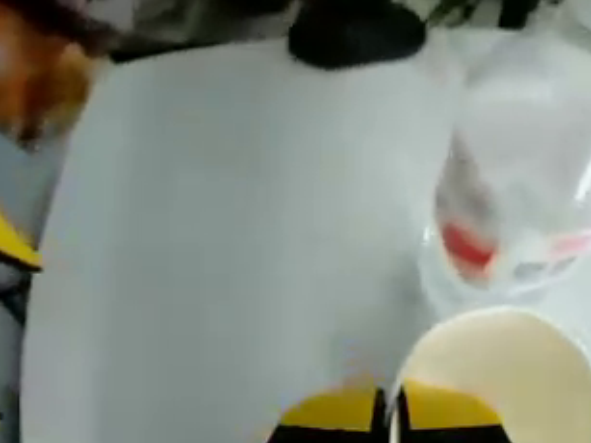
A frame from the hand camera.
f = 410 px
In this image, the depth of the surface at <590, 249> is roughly 9.3 centimetres.
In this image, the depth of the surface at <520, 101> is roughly 7.9 centimetres.
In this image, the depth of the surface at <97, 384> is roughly 18.9 centimetres.
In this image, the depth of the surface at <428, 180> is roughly 22.1 centimetres.
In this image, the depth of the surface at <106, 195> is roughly 24.7 centimetres.
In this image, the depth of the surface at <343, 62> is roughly 26.9 centimetres.
